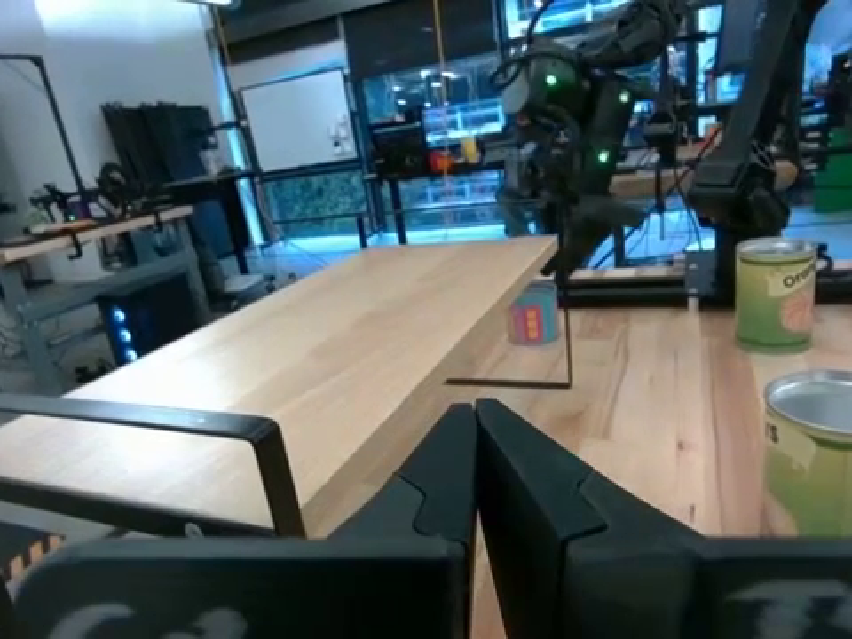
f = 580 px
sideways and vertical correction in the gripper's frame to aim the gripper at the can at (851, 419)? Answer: Right by 195 mm, down by 79 mm.
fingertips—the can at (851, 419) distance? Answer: Approximately 255 mm.
